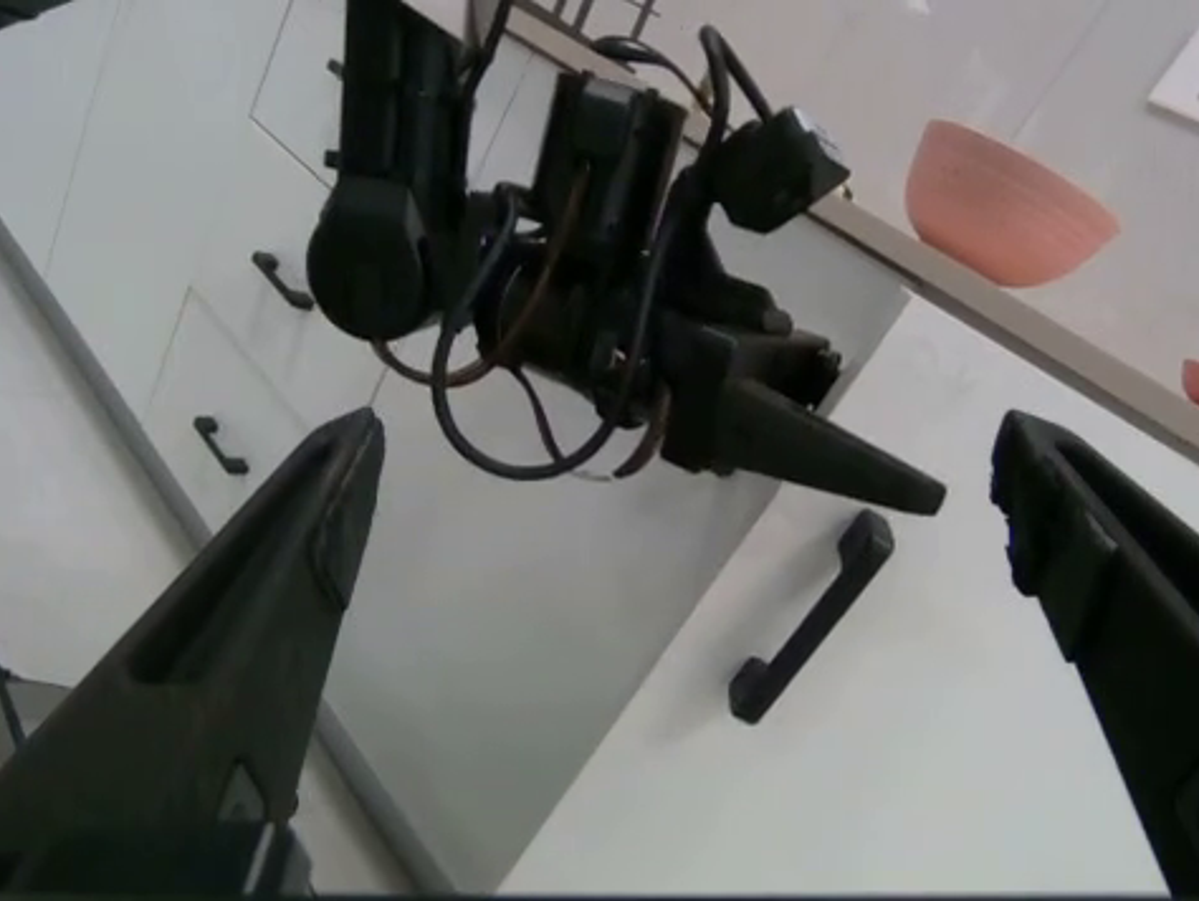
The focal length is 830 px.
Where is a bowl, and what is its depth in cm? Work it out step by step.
Position in the image: (997, 211)
Opposite edges: (914, 162), (1084, 262)
Size in pixels = sqrt((1084 - 914)^2 + (262 - 162)^2) = 197 px
Physical size ≈ 13.3 cm
Depth = focal length * physical size / size in pixels = 830 * 13.3 / 197 = 56.0 cm
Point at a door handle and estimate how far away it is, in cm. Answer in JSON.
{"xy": [266, 261], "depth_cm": 94.6}
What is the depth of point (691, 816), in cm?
61.7
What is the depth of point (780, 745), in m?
0.569
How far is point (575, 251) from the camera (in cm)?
32.5
